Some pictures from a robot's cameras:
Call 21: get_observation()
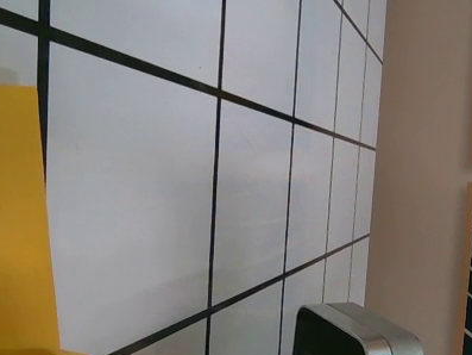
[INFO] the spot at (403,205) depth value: 61 cm.
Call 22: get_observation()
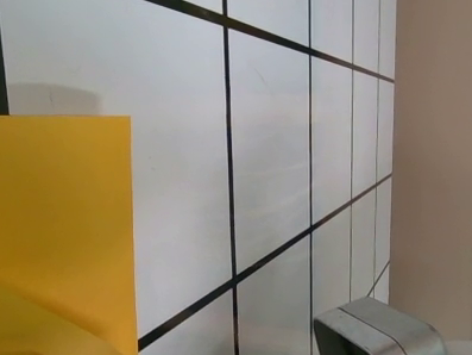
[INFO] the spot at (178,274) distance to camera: 15 cm.
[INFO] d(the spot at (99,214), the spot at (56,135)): 2 cm.
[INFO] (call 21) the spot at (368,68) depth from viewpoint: 50 cm.
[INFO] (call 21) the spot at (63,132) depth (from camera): 13 cm.
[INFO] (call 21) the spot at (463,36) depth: 59 cm.
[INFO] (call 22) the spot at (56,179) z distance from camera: 9 cm.
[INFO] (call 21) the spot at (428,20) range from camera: 60 cm.
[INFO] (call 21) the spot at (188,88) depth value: 19 cm.
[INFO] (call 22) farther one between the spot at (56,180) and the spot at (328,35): The spot at (328,35).
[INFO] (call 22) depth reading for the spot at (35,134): 9 cm.
